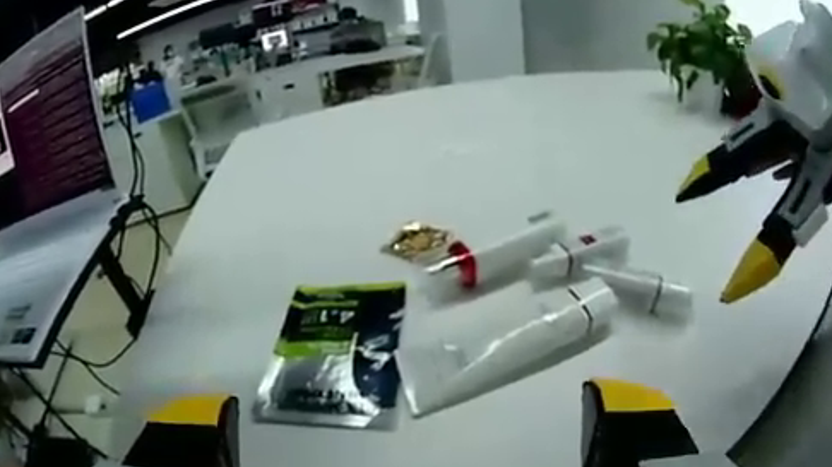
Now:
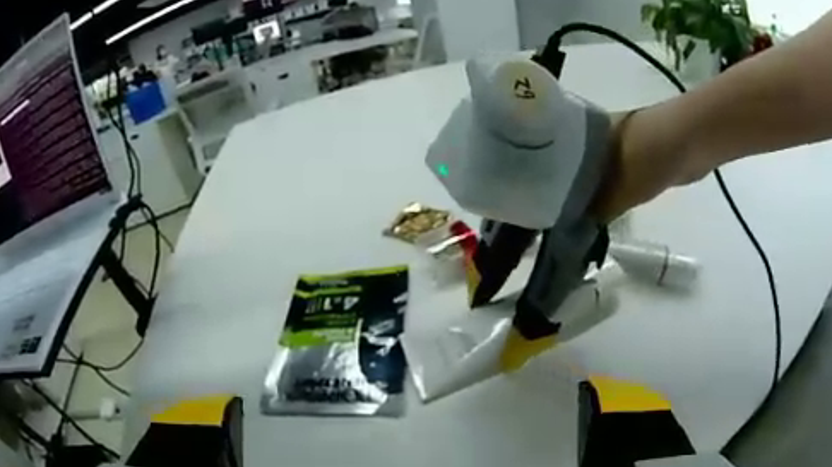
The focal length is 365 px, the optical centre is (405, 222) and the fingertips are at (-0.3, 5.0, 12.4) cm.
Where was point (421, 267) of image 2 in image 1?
[418, 285]
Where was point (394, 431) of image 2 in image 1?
[387, 444]
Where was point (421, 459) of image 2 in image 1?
out of view
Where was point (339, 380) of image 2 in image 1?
[333, 392]
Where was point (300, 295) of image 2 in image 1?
[297, 305]
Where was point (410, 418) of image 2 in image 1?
[401, 431]
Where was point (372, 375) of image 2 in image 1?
[365, 388]
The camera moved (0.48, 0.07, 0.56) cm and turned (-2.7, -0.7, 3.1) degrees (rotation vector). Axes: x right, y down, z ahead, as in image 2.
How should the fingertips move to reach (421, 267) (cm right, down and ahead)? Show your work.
In image 1: (418, 285)
Lens distortion: small
Without the rotation = (418, 285) rotated by (2.7, 0.7, -3.1) degrees = (425, 267)
Shift in x = 425 − 421 = 4 px, too small to triangulate
Depth ≈ 36.0 cm
Right of the camera = (x − centre x) × depth ÷ focal length = (421 − 405) × 36.0 ÷ 365 = 1.6 cm
Down from the camera = (y − centre y) × depth ÷ focal length = (267 − 222) × 36.0 ÷ 365 = 4.4 cm
Offset = (right, down, depth) − fingertips = (1.6, 4.4, 36.0) − (-0.3, 5.0, 12.4) = (1.9, -0.6, 23.6) cm
Between the fingers? no
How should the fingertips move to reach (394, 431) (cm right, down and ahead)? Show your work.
In image 1: (387, 444)
Lens distortion: too large to triangulate
Depth ≈ 22.5 cm
Right of the camera ≈ -0.8 cm
Down from the camera ≈ 14.6 cm
Offset = (right, down, depth) − fingertips = (-0.8, 14.6, 22.5) − (-0.3, 5.0, 12.4) = (-0.5, 9.6, 10.1) cm
Between the fingers? no
